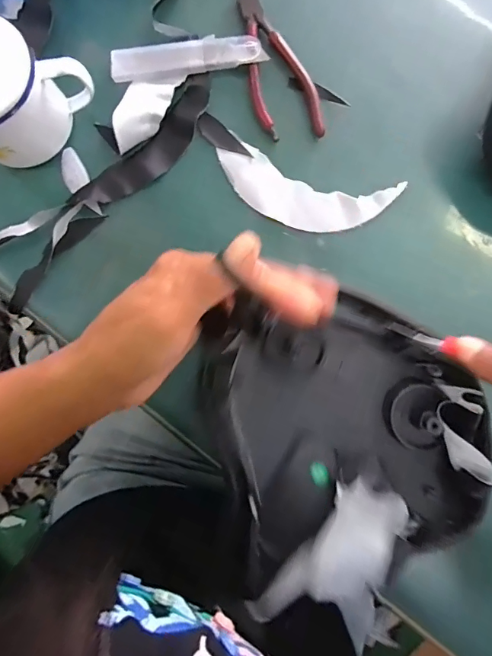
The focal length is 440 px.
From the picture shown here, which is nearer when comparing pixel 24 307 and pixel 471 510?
pixel 471 510

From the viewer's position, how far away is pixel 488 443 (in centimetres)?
28.2

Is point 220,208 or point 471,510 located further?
point 220,208

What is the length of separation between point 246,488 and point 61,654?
11.8 centimetres

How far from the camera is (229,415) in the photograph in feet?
0.96

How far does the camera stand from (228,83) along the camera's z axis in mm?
340

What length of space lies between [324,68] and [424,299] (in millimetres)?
211

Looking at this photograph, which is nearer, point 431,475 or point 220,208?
point 431,475

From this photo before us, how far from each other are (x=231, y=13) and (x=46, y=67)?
0.19m

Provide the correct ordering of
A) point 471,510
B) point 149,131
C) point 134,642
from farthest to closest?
1. point 149,131
2. point 471,510
3. point 134,642

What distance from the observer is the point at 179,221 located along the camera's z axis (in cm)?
34.8

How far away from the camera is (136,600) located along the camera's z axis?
24.0cm

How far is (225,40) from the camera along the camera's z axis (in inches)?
12.85

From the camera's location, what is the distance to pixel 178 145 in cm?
34.2

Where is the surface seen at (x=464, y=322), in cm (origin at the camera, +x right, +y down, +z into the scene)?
(16.8, -0.7, 33.9)

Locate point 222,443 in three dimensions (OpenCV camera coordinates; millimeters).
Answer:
(-15, 67, 293)

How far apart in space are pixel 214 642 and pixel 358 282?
0.759 feet

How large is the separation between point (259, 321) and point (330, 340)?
3.18 inches

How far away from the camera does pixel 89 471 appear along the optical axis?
488 millimetres

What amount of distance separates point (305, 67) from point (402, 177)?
0.414ft

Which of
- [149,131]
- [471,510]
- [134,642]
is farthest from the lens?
[149,131]

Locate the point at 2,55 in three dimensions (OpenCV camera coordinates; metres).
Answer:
(-0.158, -0.175, 0.255)

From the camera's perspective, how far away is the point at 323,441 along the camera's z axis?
30.7 centimetres
